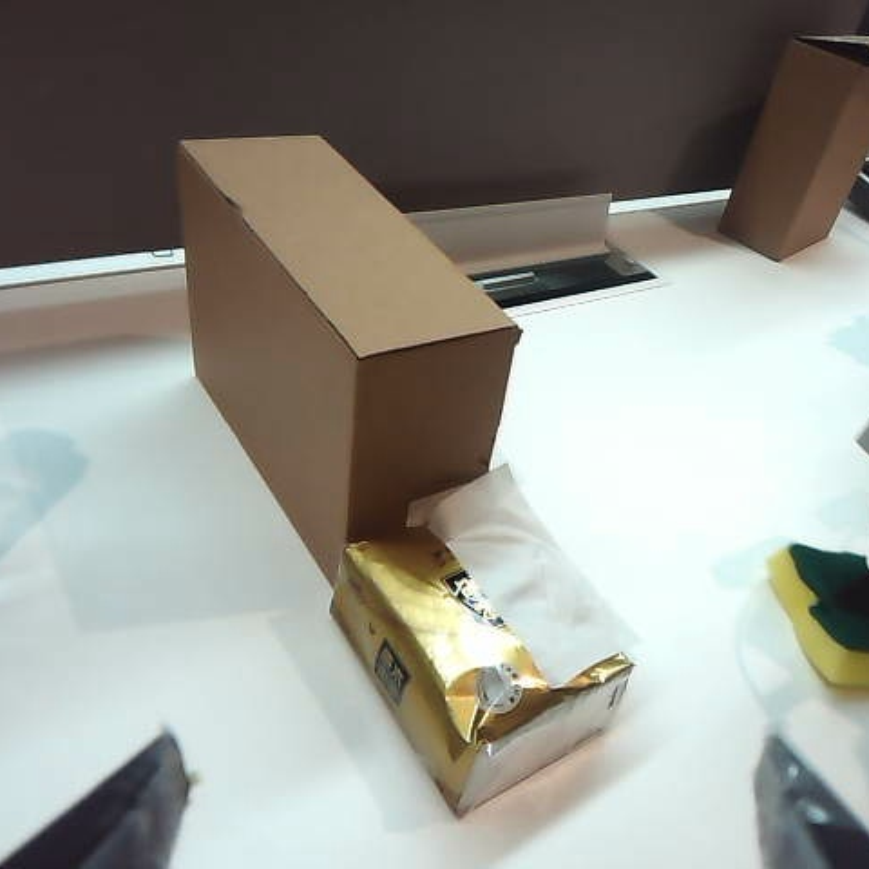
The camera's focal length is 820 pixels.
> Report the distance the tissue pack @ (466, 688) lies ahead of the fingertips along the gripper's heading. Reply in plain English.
Close to 21.0 centimeters.
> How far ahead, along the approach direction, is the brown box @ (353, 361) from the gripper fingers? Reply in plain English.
I'd say 27.4 centimeters.
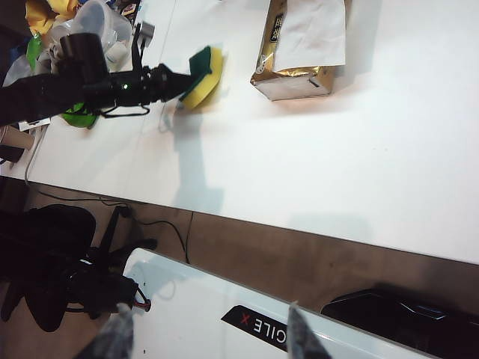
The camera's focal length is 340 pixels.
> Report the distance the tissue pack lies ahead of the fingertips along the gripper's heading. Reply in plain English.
Close to 35.7 centimeters.
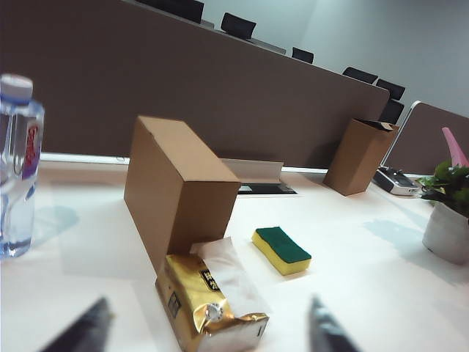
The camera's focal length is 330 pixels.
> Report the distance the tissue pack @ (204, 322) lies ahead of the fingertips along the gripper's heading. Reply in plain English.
Close to 19.1 centimeters.
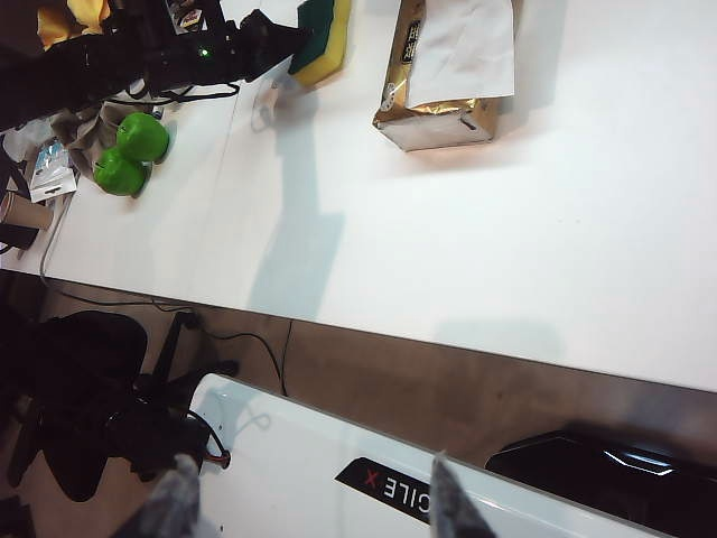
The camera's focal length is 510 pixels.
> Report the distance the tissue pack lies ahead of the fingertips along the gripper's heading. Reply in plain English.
Close to 35.5 centimeters.
